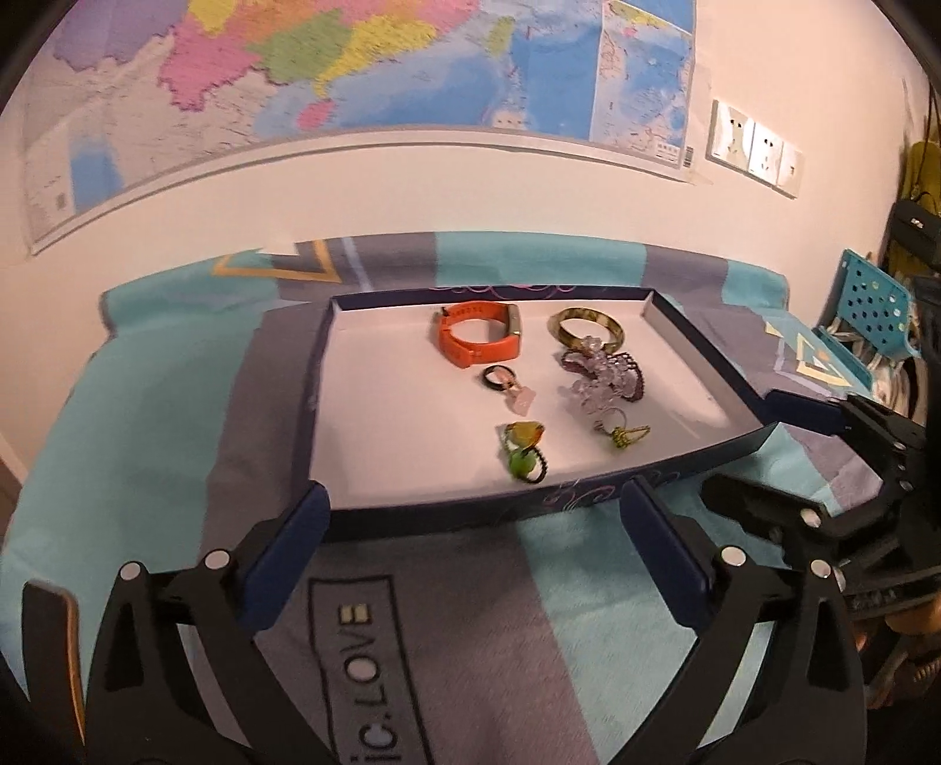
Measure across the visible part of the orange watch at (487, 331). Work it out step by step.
Physical size ≈ 5.9 cm
Edge pixels: (438, 339), (521, 326)
Size in pixels = √((521 − 438)² + (339 − 326)²) = 84 px
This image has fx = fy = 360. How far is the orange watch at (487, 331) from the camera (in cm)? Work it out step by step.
Distance = focal length × physical size / size in pixels = 360 × 5.9 / 84 = 25.3 cm
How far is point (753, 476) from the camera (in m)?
0.186
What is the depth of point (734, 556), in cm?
6.0
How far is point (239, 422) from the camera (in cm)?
19.7
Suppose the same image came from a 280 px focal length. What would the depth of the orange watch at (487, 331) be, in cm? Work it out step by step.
Distance = focal length × physical size / size in pixels = 280 × 5.9 / 84 = 19.7 cm
